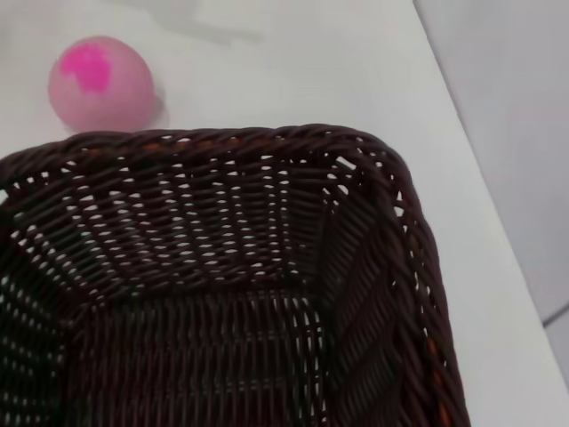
Q: closer to camera: the spot at (205, 68) or the spot at (154, 270)?
A: The spot at (154, 270)
Q: From this vantage point, how far off is the spot at (399, 24)?
A: 0.572 m
Q: How far from the spot at (477, 366) is the spot at (238, 392)?
A: 0.164 m
Q: Give me the range from the camera to the spot at (238, 392).
A: 0.336 m
Q: What depth would a depth sensor at the camera report for the spot at (231, 253)?
A: 0.354 m
Q: Could you work out the distance between the spot at (399, 24) and the spot at (154, 270)?
A: 0.381 m
Q: Taking 0.5 m as the threshold, is the spot at (238, 307) beyond it from the camera? True or false?
A: False
